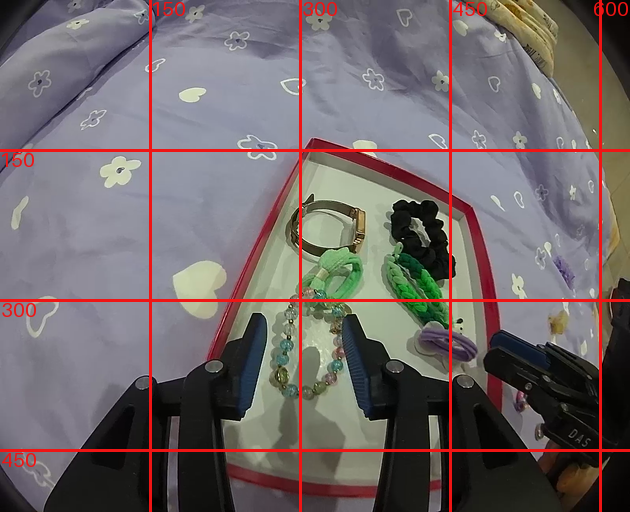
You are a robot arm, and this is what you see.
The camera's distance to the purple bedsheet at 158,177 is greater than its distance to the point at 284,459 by 7.2 centimetres.
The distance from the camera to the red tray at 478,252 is 21.6 centimetres.
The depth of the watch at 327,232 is 20.6 centimetres.
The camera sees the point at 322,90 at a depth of 29.1 centimetres.
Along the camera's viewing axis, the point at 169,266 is 15.1 centimetres out.
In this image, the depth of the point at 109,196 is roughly 15.9 centimetres.
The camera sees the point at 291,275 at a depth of 17.4 centimetres.
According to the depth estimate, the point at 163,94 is 23.4 centimetres from the camera.
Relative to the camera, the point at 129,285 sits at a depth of 13.5 centimetres.
